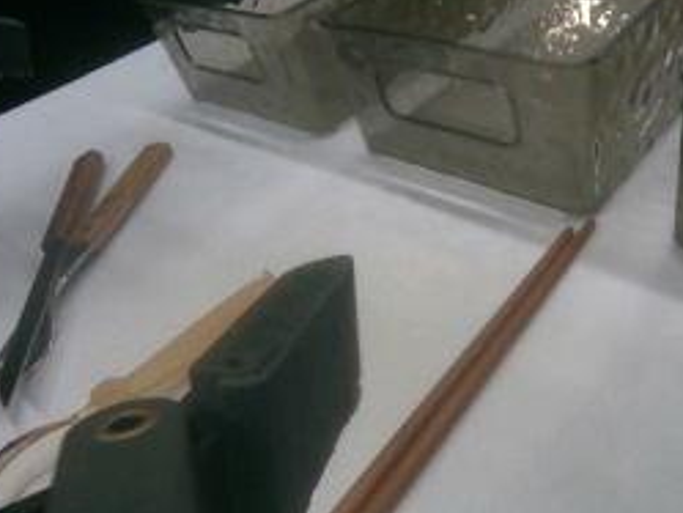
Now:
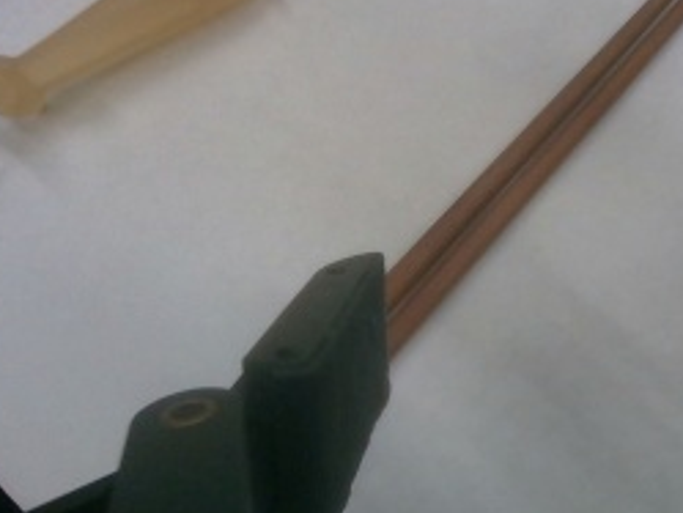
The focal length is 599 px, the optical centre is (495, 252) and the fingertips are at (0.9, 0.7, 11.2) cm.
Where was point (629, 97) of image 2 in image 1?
[535, 321]
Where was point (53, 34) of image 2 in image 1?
[150, 357]
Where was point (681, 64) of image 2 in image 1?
[568, 294]
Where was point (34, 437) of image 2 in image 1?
out of view
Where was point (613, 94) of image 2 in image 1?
[523, 322]
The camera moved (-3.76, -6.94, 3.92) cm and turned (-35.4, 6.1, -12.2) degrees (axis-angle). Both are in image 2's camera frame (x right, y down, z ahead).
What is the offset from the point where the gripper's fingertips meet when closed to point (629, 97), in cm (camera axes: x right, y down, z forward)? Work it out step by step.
Same point in image 1: (535, 321)
Lens distortion: small
Without the rotation = (535, 321) rotated by (35.4, -6.1, 12.2) degrees = (497, -74)
Parallax in y = -74 - 97 = -171 px
Pixels from centre = -74 - 252 = -326 px
Depth = (focal length * move down - pixels from centre * move ahead) / parallax = (599 * (-6.94) - (-326) * 3.92) / (-171) = (-4157.06 - (-1277.92)) / (-171) = -2879.14 / (-171) = 16.8 cm
Right of the camera = (x - centre x) * depth / focal length = (629 - 495) * 16.8 / 599 = 3.8 cm
Down from the camera = (y - centre y) * depth / focal length = (97 - 252) * 16.8 / 599 = -4.3 cm
From the fingertips = (right, down, depth) - fingertips = (3.8, -4.3, 16.8) - (0.9, 0.7, 11.2) = (2.9, -5.0, 5.6) cm
Between the fingers? no
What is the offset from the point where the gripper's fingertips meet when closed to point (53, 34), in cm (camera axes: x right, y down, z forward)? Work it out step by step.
Same point in image 1: (150, 357)
Lens distortion: small
Without the rotation = (150, 357) rotated by (35.4, -6.1, 12.2) degrees = (28, -145)
Parallax in y = -145 - 34 = -179 px
Pixels from centre = -145 - 252 = -397 px
Depth = (focal length * move down - pixels from centre * move ahead) / parallax = (599 * (-6.94) - (-397) * 3.92) / (-179) = (-4157.06 - (-1556.24)) / (-179) = -2600.82 / (-179) = 14.5 cm
Right of the camera: about -10.8 cm
Down from the camera: about -5.4 cm
From the fingertips = (right, down, depth) - fingertips = (-10.8, -5.4, 14.5) - (0.9, 0.7, 11.2) = (-11.7, -6.1, 3.3) cm
Between the fingers? no
